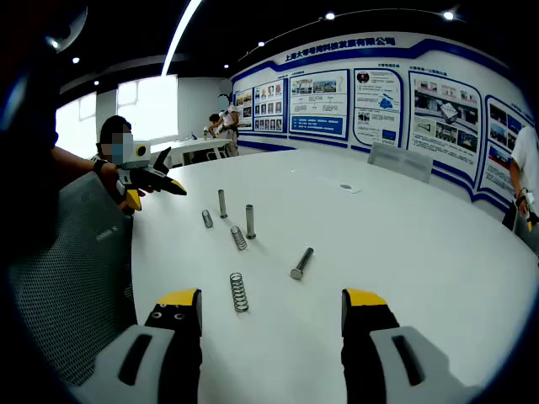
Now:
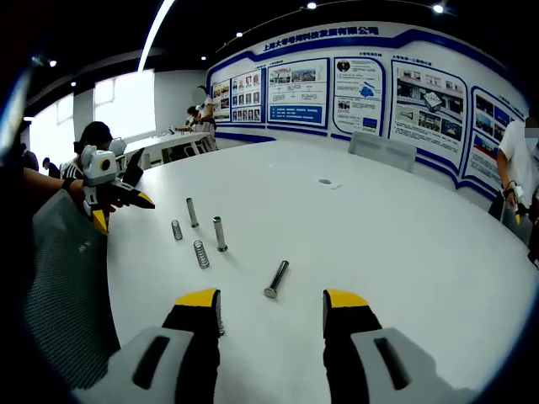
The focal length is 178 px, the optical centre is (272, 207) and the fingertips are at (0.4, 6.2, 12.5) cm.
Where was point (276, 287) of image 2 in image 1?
[302, 269]
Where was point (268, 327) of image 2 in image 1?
[292, 305]
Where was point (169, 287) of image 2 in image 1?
[197, 268]
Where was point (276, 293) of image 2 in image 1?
[302, 274]
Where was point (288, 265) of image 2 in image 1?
[312, 252]
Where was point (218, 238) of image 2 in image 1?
[248, 227]
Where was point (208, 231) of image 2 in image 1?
[235, 222]
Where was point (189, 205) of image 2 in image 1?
[220, 196]
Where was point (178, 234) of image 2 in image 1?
[209, 222]
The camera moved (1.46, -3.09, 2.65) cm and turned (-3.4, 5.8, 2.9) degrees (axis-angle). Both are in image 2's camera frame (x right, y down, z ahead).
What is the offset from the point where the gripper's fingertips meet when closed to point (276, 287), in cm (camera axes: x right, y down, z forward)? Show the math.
In image 1: (302, 269)
Lens distortion: too large to triangulate
Depth ≈ 20.3 cm
Right of the camera ≈ 0.5 cm
Down from the camera ≈ 9.8 cm
From the fingertips = (right, down, depth) − fingertips = (0.5, 9.8, 20.3) − (0.4, 6.2, 12.5) = (0.1, 3.6, 7.8) cm
Between the fingers? no
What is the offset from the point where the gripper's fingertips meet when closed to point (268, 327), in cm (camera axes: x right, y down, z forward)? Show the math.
In image 1: (292, 305)
Lens distortion: too large to triangulate
Depth ≈ 16.2 cm
Right of the camera ≈ -0.5 cm
Down from the camera ≈ 13.1 cm
From the fingertips = (right, down, depth) − fingertips = (-0.5, 13.1, 16.2) − (0.4, 6.2, 12.5) = (-0.9, 6.9, 3.7) cm
Between the fingers? no
